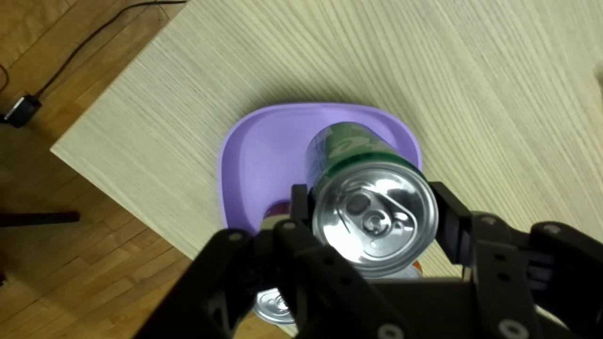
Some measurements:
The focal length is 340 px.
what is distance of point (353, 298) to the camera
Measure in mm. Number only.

78

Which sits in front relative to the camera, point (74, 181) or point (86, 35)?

point (86, 35)

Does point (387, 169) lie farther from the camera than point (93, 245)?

Nope

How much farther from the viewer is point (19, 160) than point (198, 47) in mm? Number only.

866

